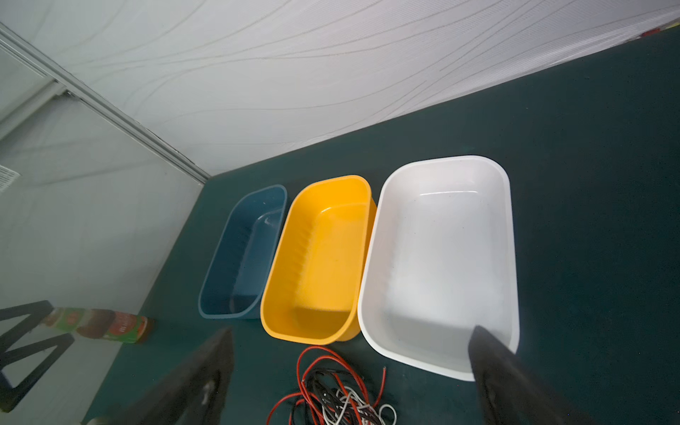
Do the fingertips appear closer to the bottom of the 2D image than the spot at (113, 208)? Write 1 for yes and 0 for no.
1.

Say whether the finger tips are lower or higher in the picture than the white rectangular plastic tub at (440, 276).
In the picture, the finger tips appear lower than the white rectangular plastic tub at (440, 276).

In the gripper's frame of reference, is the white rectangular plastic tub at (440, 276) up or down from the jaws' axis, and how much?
It's 14 cm down.

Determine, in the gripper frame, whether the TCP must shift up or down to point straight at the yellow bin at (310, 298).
It's down in the gripper's frame.

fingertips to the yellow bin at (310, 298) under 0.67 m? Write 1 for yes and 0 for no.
1

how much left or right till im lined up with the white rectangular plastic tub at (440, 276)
Just about 13 cm right.

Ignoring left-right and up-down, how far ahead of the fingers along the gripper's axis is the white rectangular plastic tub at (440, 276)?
Something like 19 cm.

